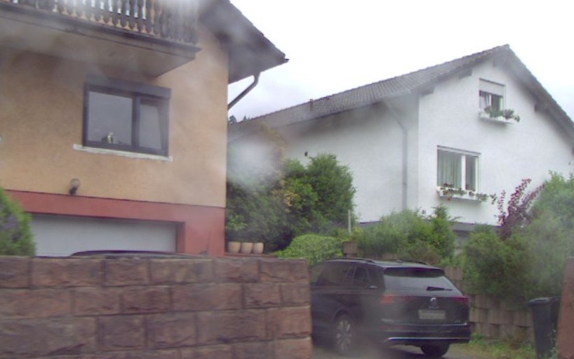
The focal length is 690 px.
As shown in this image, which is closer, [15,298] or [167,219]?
[15,298]

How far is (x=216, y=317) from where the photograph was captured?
575cm

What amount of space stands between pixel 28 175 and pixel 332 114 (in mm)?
13919

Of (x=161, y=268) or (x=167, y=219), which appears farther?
(x=167, y=219)

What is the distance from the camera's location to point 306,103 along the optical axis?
26.4 meters

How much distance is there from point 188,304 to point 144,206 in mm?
8822

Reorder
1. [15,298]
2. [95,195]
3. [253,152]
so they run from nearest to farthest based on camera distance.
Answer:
[15,298], [95,195], [253,152]

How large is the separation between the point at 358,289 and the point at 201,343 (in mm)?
4837

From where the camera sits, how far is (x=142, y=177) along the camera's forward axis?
14096 millimetres

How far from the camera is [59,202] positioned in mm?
12903

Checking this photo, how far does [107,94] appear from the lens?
16639 mm

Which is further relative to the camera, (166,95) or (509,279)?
(166,95)

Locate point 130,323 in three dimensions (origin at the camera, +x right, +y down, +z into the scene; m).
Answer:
(-1.23, 1.08, 5.22)

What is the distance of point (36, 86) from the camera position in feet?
41.9

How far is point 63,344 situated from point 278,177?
1173cm

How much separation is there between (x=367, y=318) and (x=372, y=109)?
14.0 m

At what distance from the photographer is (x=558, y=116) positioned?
26632 mm

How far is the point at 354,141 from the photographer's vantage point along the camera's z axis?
2377cm

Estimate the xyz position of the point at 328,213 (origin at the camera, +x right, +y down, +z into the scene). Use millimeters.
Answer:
(948, 793, 17067)

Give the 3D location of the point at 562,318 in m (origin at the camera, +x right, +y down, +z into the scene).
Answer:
(3.75, 1.87, 10.04)

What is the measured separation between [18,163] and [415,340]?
25.2 ft

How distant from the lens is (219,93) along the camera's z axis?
15.5 m

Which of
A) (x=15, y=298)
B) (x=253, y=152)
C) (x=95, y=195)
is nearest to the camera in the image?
(x=15, y=298)
